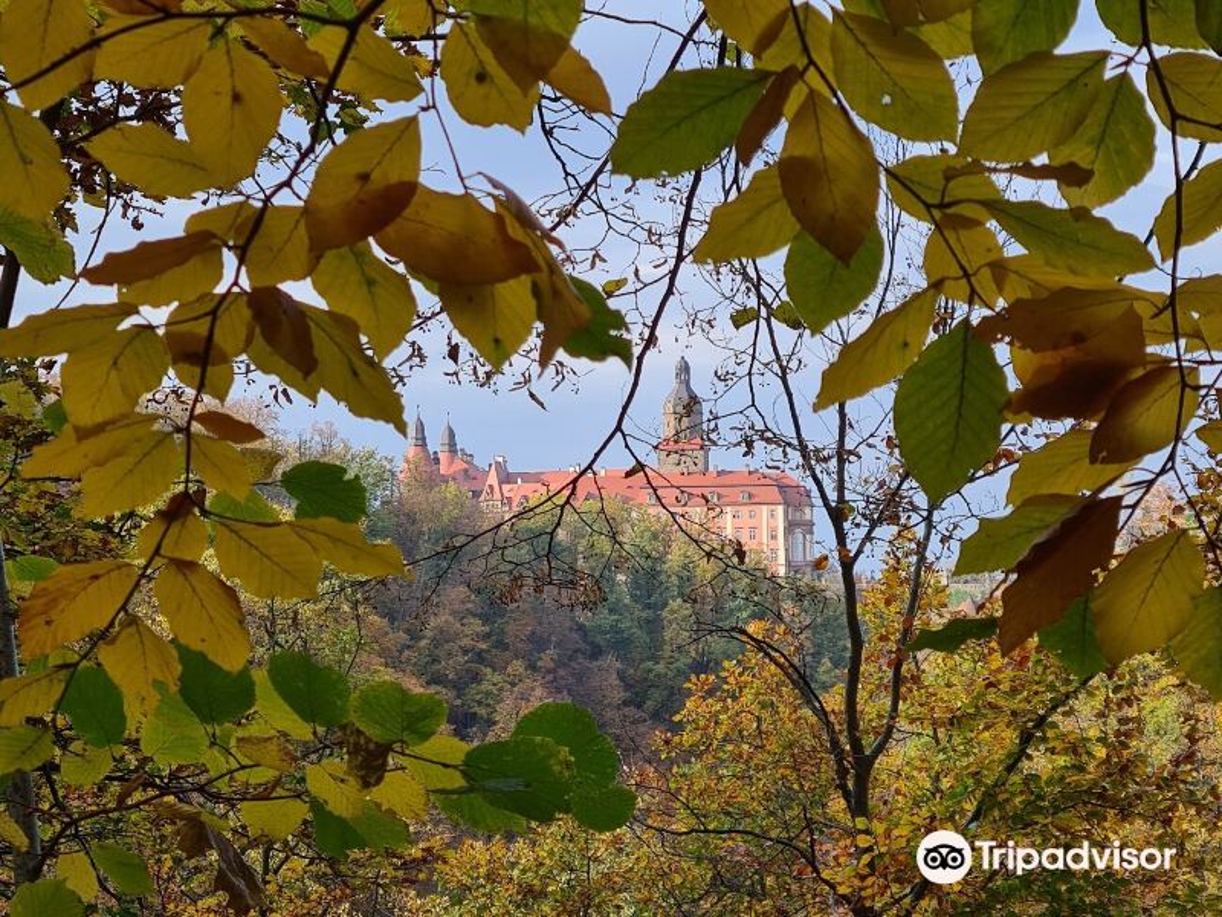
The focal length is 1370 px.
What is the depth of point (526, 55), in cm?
54.0
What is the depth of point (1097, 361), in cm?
56.7
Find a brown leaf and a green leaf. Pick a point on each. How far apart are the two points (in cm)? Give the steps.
Brown leaf: pixel (1057, 570), depth ~ 55.6 cm
Green leaf: pixel (950, 411), depth ~ 56.7 cm
Gap across the image ~ 7.7 cm
Depth gap = 56.7 - 55.6 = 1.1 cm
Straight-line distance = sqrt(gap across the image**2 + depth gap**2) = sqrt(7.7**2 + 1.1**2) = 7.8 cm
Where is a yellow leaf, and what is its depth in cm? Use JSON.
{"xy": [830, 176], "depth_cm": 54.5}
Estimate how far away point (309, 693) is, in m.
0.622
